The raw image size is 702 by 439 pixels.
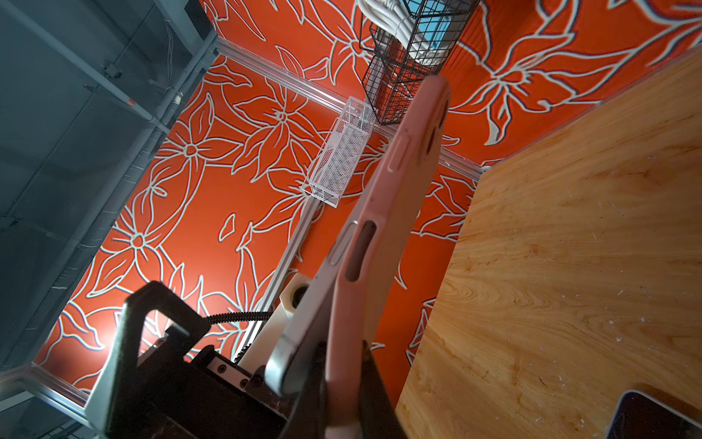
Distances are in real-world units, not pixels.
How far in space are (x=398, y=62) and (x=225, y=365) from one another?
1.924ft

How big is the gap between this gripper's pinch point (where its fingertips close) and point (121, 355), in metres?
0.10

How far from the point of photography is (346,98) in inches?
30.77

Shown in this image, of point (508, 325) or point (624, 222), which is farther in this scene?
point (508, 325)

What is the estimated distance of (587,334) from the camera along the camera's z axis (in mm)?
279

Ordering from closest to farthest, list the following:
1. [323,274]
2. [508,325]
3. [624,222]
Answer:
1. [323,274]
2. [624,222]
3. [508,325]

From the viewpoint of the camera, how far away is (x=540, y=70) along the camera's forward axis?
439 millimetres

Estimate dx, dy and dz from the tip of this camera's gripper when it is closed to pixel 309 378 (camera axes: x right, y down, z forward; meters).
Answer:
(-0.009, -0.004, -0.021)

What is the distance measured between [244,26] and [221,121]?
265mm

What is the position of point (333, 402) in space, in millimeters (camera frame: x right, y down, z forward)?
(-2, 48, 66)

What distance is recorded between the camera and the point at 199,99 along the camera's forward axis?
80.3 cm

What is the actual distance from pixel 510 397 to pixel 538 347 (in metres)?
0.07

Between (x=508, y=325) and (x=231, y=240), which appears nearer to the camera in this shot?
(x=508, y=325)

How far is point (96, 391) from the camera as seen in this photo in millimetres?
117

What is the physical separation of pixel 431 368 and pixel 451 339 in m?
0.08

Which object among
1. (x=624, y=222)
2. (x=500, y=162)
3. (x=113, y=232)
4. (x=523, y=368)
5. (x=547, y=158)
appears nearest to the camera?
(x=624, y=222)

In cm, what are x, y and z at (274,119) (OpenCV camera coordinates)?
(-22.3, -28.6, 80.6)

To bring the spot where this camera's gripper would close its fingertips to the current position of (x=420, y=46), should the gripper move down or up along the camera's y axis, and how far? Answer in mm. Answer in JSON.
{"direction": "up", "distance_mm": 263}

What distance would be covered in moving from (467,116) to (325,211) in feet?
1.48

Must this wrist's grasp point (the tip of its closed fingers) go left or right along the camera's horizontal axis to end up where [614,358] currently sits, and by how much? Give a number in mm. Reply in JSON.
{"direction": "right", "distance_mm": 273}

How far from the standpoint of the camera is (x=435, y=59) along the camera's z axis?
0.34m

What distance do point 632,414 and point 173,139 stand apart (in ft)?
3.40

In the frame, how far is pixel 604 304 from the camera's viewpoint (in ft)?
0.90

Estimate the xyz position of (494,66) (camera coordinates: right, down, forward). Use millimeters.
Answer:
(293, -263, 473)

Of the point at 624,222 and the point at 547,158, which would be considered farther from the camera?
the point at 547,158

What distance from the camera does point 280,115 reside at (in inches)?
31.83

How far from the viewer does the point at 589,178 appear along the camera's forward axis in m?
0.37
